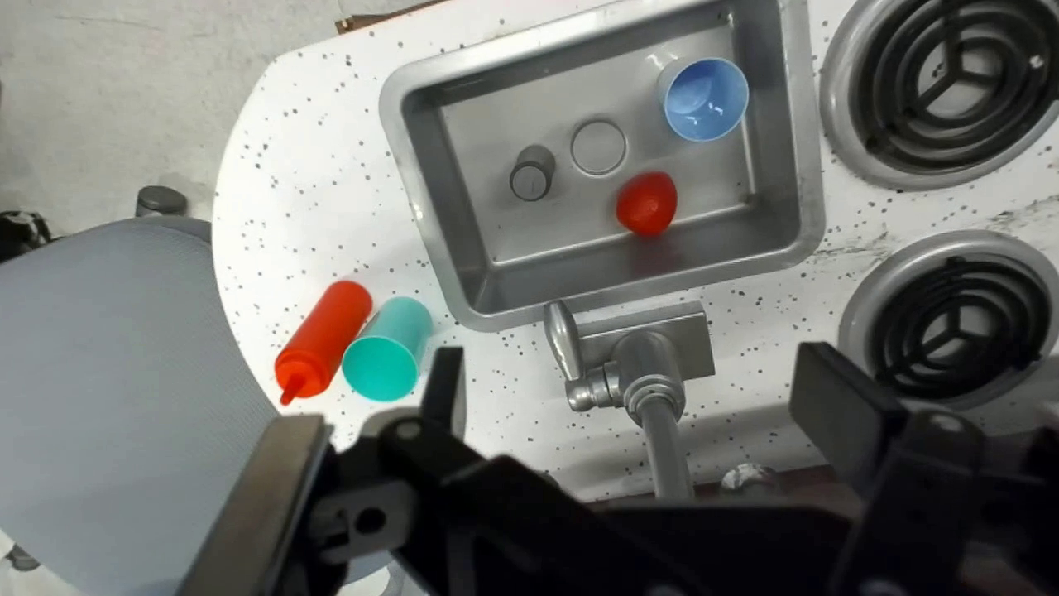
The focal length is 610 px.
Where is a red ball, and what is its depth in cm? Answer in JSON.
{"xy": [647, 204], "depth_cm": 42.3}
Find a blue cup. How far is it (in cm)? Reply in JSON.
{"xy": [706, 99], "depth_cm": 37.7}
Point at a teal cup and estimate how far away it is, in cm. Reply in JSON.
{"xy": [388, 348], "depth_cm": 37.4}
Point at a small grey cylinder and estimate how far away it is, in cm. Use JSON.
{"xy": [534, 172], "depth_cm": 40.6}
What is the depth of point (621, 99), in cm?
43.4
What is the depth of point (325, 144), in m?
0.394
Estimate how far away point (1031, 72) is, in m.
0.315
